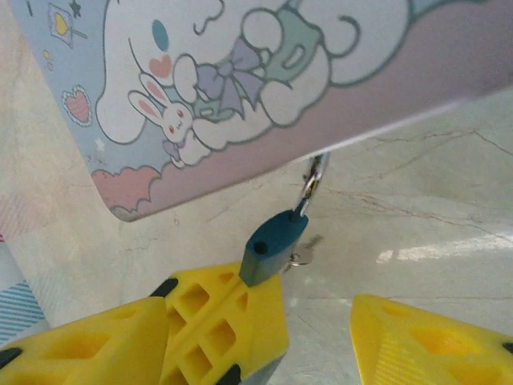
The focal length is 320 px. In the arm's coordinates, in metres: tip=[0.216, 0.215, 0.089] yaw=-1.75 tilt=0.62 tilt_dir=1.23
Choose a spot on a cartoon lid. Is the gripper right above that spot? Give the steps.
Cartoon lid: pixel (186, 98)
Where the gripper would land: (352, 215)
Error right in the picture ~ -0.027 m
Error up in the picture ~ 0.060 m
Picture right, in the arm's axes = (cos(yaw), sin(yaw)) = (cos(-1.75), sin(-1.75)) = (-0.178, -0.984)
Picture up, in the arm's axes = (-sin(yaw), cos(yaw)) = (0.984, -0.178)
Move = error right * picture right + error up * picture up = -0.027 * (-0.178, -0.984) + 0.060 * (0.984, -0.178) = (0.064, 0.016) m
New position = tip + move = (0.216, 0.215) + (0.064, 0.016) = (0.280, 0.231) m
Length of the move = sqrt(0.064**2 + 0.016**2) = 0.066 m
Lined up (within 0.02 m)? 0.066 >= 0.02, so no
